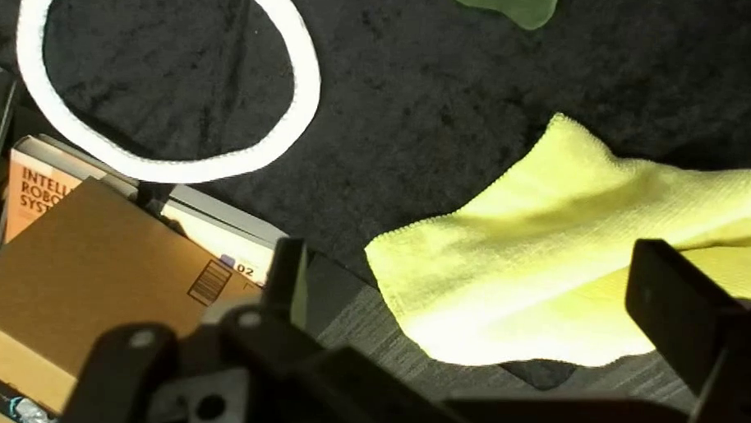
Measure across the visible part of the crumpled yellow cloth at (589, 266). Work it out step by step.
True size ≈ 12.1 cm
Edge pixels: (538, 140), (625, 356)
Size in pixels = √((625 − 538)² + (356 − 140)²) = 233 px
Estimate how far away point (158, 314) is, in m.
0.77
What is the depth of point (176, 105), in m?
0.36
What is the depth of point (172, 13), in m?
0.33
